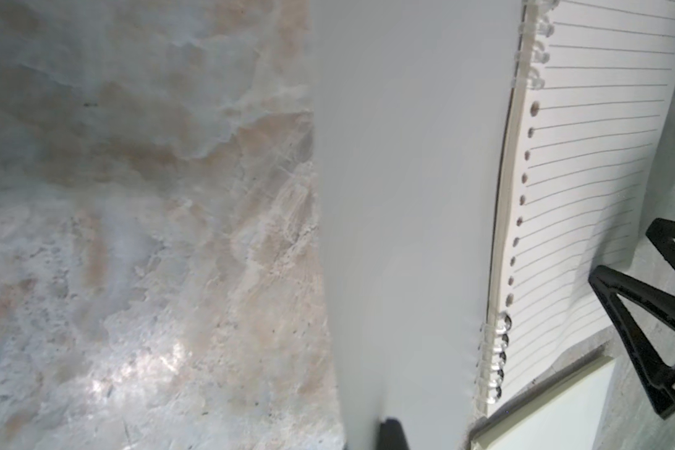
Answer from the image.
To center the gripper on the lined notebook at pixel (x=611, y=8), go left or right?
Right.
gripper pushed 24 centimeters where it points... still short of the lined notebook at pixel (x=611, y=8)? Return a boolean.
False
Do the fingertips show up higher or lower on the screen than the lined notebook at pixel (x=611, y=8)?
Lower.
